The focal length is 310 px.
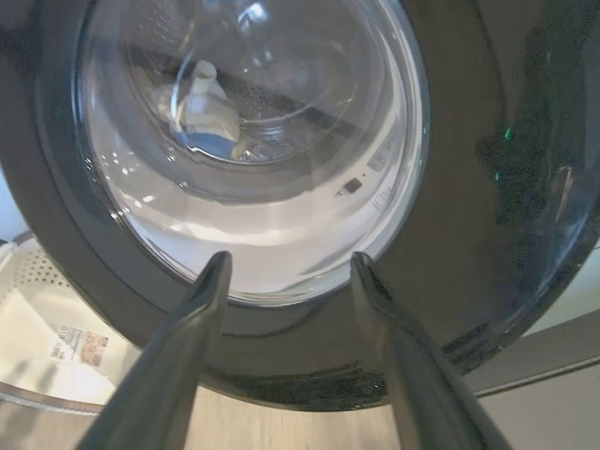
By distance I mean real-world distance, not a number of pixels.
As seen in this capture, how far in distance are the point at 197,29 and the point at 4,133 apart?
8.25 inches

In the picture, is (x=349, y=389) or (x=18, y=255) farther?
(x=18, y=255)

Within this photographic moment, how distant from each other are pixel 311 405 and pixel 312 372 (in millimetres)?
27

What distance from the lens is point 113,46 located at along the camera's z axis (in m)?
0.278

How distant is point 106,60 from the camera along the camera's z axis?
285mm

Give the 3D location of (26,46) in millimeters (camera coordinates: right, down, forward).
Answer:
(-234, -153, 241)

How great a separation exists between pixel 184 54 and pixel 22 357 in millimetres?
495

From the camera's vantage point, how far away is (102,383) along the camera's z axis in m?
0.489

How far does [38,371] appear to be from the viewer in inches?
17.29

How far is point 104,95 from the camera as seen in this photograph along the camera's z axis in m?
0.303

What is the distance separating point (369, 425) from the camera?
0.947 meters

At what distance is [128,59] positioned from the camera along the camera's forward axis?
0.958 feet

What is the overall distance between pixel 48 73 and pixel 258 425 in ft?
2.374

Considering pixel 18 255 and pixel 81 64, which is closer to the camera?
pixel 81 64

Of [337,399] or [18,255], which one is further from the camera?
[18,255]

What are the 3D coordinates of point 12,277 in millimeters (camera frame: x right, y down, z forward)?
(-414, 76, 418)

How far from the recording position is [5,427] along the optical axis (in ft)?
1.256

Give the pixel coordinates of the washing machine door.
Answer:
(518, 188)
